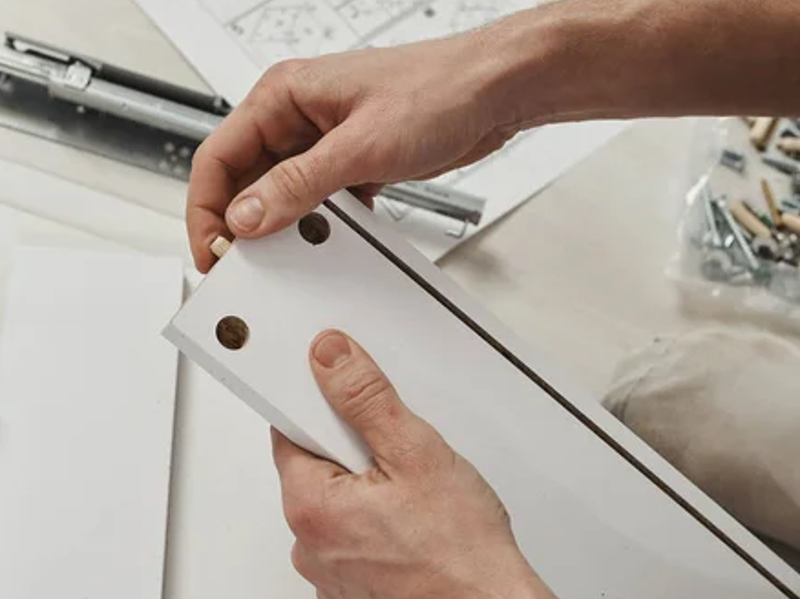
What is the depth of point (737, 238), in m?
0.929
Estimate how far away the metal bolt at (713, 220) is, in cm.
93.8
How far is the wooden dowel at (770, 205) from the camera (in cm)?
94.3
